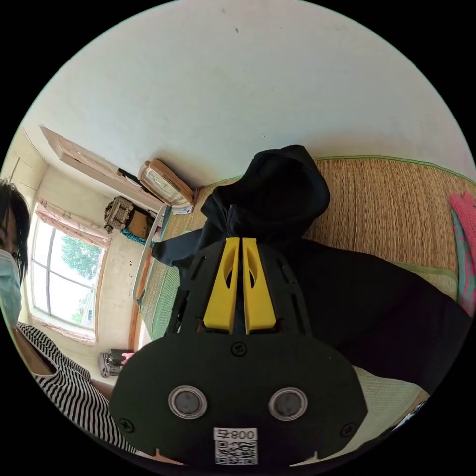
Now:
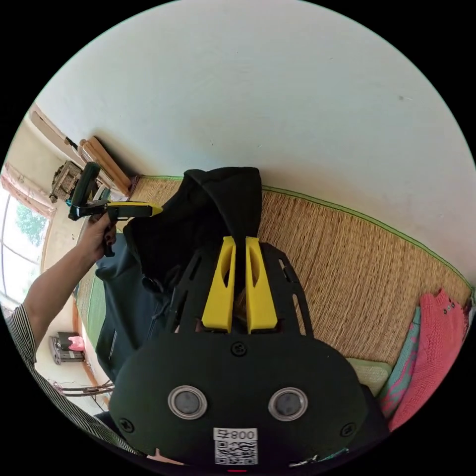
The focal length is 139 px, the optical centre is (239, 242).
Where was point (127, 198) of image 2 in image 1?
[192, 206]
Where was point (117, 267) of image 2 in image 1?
[194, 252]
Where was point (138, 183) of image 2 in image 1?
[200, 193]
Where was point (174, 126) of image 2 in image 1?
[234, 133]
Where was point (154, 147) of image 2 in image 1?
[217, 155]
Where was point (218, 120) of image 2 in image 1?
[264, 122]
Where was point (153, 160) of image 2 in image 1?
[215, 167]
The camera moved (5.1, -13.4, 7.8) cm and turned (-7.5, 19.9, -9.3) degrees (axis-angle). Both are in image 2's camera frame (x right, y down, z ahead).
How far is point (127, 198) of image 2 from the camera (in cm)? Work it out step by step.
In image 1: (192, 206)
Lens distortion: too large to triangulate
Estimated depth ≈ 44.0 cm
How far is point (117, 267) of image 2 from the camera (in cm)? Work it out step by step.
In image 1: (194, 252)
Lens distortion: too large to triangulate
Estimated depth ≈ 31.9 cm
